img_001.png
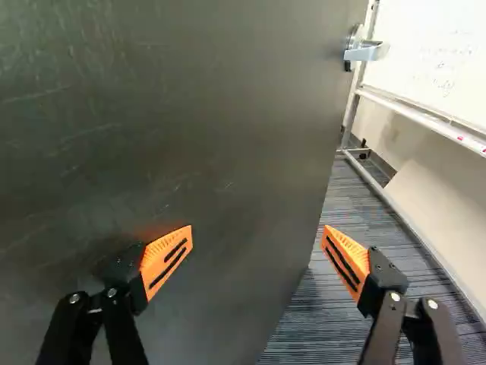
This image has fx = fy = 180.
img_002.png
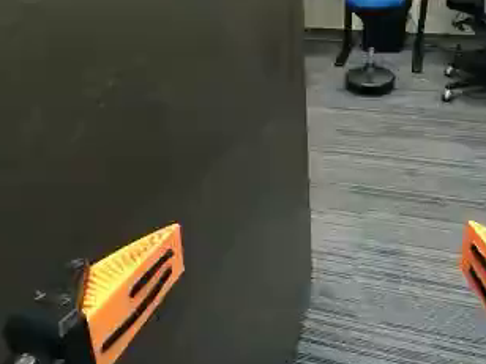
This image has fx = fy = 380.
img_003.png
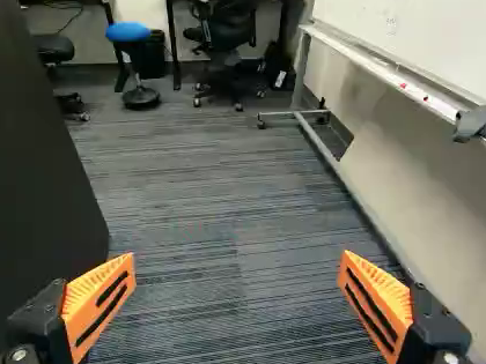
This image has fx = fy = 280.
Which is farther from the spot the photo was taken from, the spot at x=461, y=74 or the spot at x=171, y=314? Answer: The spot at x=171, y=314
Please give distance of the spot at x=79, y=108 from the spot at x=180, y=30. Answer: 1348 millimeters
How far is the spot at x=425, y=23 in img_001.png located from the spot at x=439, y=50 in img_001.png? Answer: 193 millimeters
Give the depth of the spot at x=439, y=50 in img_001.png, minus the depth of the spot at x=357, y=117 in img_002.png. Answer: -1181 millimeters
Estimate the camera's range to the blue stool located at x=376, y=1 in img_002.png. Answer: 1812 millimeters
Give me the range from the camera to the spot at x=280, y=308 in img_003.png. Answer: 1016 millimeters
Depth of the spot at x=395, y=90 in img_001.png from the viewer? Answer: 1110 millimeters
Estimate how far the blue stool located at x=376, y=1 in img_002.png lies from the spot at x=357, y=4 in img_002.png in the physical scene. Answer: 100 millimeters
